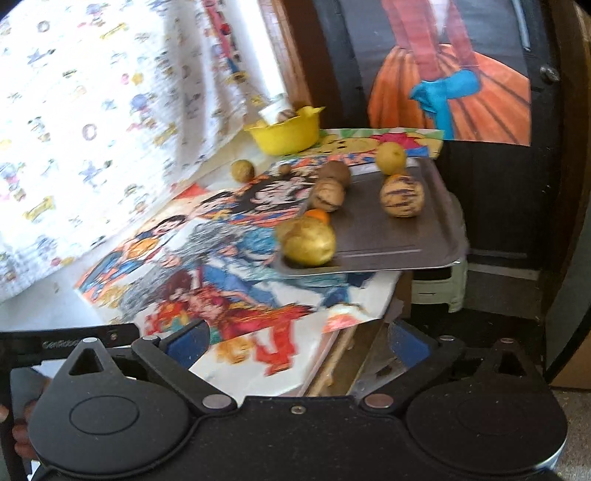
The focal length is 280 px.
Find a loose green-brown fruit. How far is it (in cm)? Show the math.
Pixel: (242, 170)
Endpoints: (241, 159), (243, 184)
Span in pixels = √((243 - 241)² + (184 - 159)²) = 25 px
Actual span ≈ 5.5 cm
Distance = focal length · actual span / span in pixels = 280 · 5.5 / 25 = 61.6 cm
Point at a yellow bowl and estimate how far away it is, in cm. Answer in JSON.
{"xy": [286, 134], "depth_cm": 62.7}
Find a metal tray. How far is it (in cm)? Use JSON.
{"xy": [399, 241], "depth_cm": 28.7}
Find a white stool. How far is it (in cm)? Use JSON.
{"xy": [439, 289], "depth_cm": 85.0}
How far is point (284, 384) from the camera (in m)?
0.189
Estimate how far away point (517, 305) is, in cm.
81.2
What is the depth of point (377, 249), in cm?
28.7
